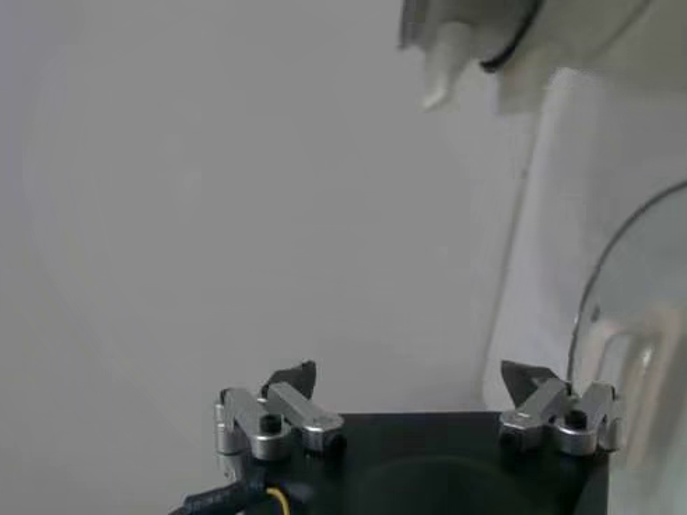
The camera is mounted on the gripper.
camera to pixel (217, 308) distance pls Approximately 70.0 centimeters.
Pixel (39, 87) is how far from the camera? The camera is 63.5 centimeters from pixel (39, 87).
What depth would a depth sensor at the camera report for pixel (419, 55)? Looks like 61.1 centimeters.
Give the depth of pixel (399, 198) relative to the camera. The camera is 65.7 centimeters from pixel (399, 198).
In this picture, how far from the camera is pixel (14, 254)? Somewhere near 68.8 centimeters.
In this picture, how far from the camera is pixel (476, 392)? It's 72.5 centimeters away.
